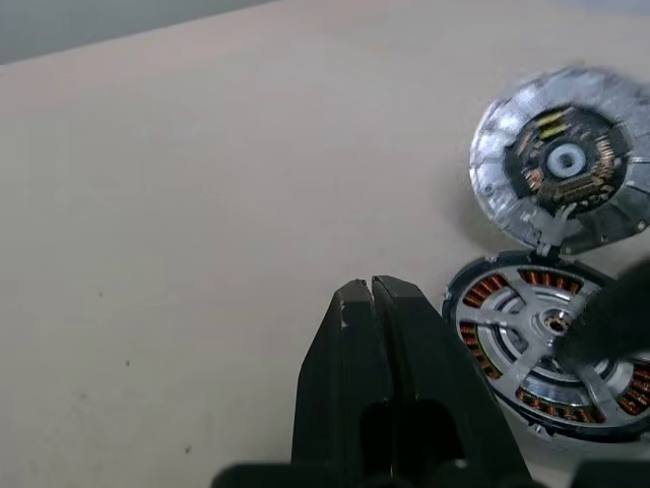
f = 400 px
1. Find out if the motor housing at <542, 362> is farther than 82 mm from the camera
Yes.
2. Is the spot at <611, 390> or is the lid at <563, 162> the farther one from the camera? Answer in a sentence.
Given the spot at <611, 390> and the lid at <563, 162>, the farther one from the lens is the lid at <563, 162>.
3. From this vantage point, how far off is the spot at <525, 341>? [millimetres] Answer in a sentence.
The distance from the camera to the spot at <525, 341> is 155 mm.
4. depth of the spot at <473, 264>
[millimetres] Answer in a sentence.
The spot at <473, 264> appears at a camera distance of 182 mm.
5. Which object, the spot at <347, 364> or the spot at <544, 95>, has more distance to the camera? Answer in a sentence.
Between the spot at <347, 364> and the spot at <544, 95>, the more distant from the lens is the spot at <544, 95>.
